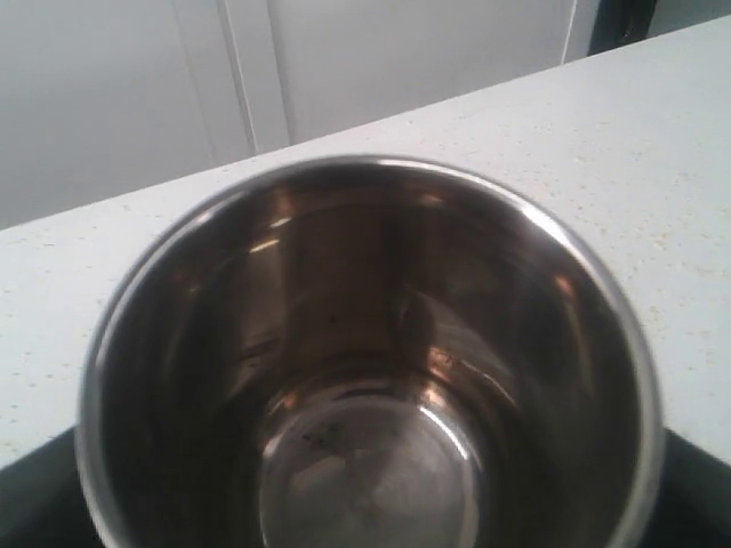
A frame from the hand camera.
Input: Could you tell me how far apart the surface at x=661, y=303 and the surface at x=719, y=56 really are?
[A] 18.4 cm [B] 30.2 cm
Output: B
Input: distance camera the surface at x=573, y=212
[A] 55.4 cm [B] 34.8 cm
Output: B
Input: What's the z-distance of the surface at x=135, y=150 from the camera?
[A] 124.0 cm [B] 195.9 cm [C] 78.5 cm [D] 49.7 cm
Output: C
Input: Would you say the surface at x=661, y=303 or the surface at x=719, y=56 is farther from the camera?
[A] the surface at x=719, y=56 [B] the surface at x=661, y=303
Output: A
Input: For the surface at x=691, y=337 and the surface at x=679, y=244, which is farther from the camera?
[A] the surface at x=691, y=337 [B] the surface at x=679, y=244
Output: B
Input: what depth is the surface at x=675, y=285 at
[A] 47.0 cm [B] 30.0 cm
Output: B
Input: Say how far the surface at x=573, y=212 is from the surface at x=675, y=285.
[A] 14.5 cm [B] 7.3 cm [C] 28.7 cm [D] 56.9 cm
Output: B
